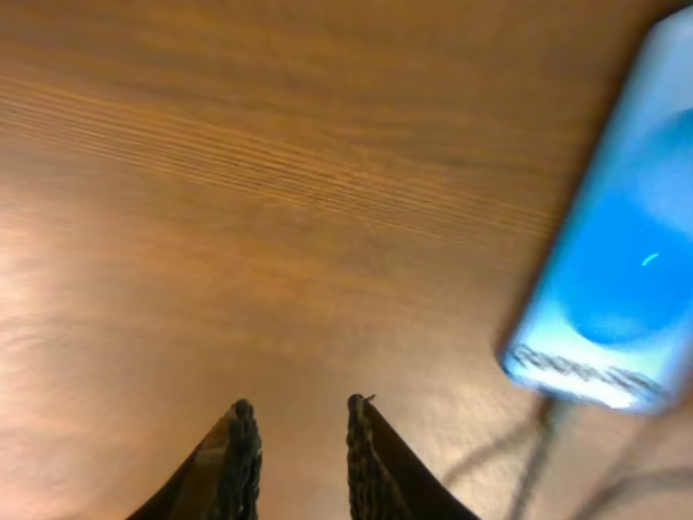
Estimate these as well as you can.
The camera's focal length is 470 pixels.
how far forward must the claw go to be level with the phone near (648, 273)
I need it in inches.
~3.6 in
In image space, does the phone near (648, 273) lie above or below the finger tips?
above
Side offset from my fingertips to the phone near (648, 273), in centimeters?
13.6 cm to the right
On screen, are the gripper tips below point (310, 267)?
yes
